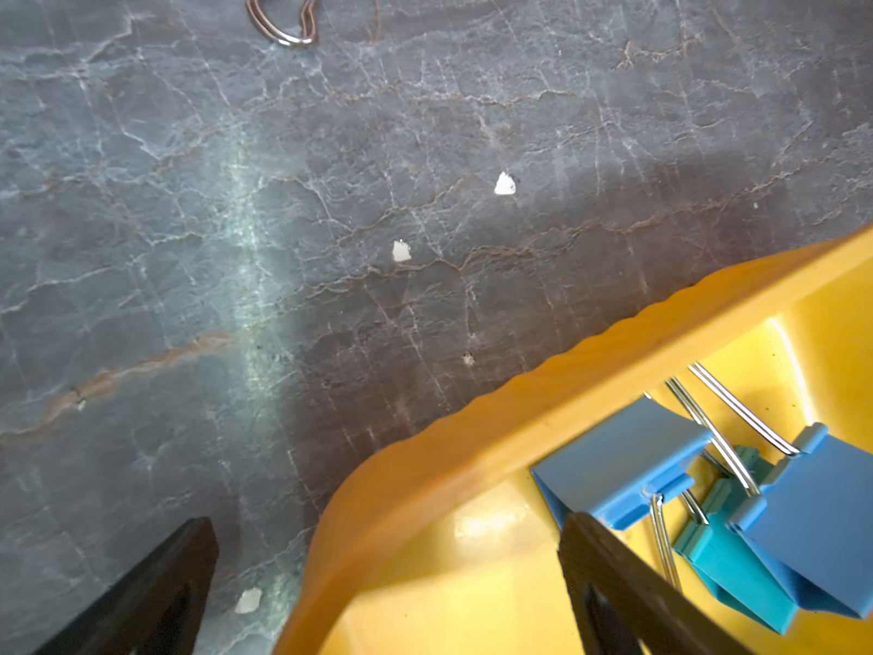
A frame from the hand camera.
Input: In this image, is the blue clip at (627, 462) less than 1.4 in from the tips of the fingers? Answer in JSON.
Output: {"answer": false}
